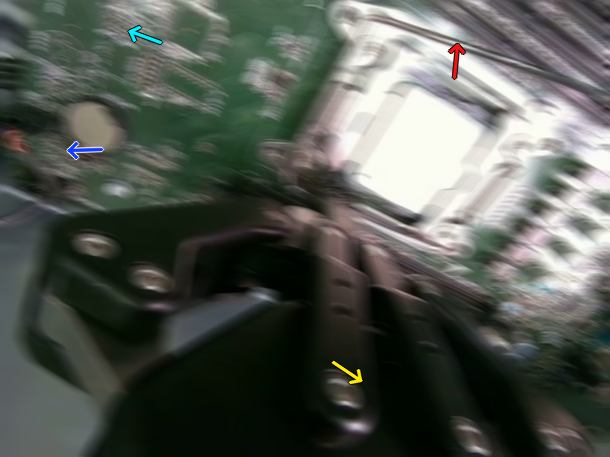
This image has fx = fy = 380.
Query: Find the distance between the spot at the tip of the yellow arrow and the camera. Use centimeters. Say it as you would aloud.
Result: Seven centimetres
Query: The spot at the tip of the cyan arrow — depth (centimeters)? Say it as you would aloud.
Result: Thirteen centimetres
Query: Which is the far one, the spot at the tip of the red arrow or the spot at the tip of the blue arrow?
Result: The spot at the tip of the blue arrow
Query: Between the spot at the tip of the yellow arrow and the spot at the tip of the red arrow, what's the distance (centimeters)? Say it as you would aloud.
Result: Twelve centimetres
